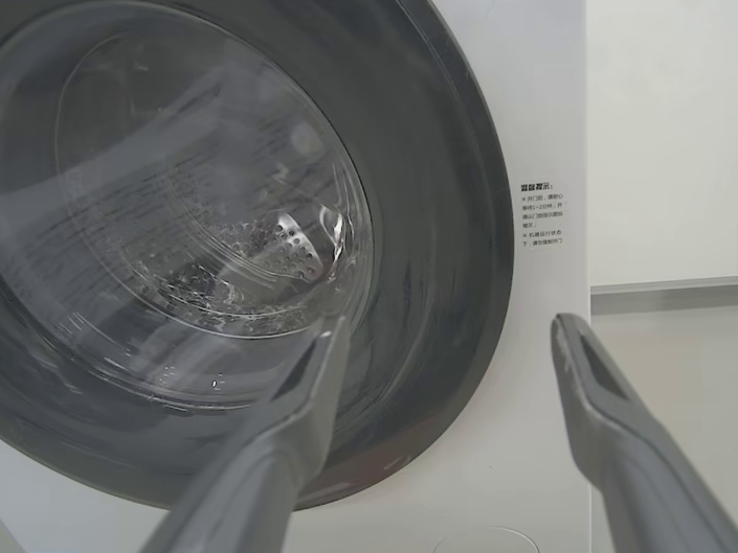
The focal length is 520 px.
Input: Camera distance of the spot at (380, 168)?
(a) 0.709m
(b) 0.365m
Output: (b)
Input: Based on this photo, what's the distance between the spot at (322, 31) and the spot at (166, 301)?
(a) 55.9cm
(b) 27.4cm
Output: (b)
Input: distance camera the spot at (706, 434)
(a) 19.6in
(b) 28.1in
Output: (b)
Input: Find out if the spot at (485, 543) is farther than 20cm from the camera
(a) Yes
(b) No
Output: (a)
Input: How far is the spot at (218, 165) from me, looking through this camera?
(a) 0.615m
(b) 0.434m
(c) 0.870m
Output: (b)
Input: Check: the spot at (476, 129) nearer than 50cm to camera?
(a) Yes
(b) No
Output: (a)
